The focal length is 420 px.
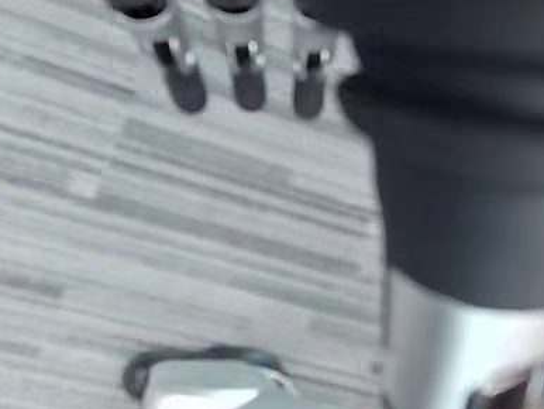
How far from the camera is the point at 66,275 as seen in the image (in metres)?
0.556

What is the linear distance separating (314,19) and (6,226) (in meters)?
0.597

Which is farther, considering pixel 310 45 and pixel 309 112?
pixel 309 112

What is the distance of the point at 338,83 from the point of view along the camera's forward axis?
0.064 metres

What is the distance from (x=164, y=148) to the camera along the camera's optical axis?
1.989 ft

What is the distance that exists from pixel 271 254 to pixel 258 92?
16.12 inches

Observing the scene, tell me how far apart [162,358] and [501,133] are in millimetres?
572

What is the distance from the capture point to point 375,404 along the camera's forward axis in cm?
59.0

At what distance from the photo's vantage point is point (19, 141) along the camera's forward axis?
57.4cm

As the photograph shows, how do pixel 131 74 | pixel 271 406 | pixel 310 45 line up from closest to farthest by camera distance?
pixel 310 45 → pixel 271 406 → pixel 131 74

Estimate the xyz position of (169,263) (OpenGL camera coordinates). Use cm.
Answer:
(-13.4, -7.5, -57.9)

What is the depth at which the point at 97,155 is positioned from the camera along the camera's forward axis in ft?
1.928

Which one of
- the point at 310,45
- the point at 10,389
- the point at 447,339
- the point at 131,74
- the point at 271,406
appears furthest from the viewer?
the point at 131,74

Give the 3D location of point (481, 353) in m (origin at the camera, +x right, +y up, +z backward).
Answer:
(0.033, -0.024, -0.067)

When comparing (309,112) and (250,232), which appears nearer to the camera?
(309,112)

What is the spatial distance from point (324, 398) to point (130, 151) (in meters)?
0.425

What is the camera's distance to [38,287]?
548 mm

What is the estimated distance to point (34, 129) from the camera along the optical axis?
580 mm

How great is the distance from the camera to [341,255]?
621 millimetres

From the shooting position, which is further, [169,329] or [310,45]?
[169,329]

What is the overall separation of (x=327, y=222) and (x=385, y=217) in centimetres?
56.5

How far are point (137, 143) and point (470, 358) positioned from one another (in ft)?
1.921

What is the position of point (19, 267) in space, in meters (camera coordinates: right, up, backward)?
(-0.306, -0.074, -0.548)
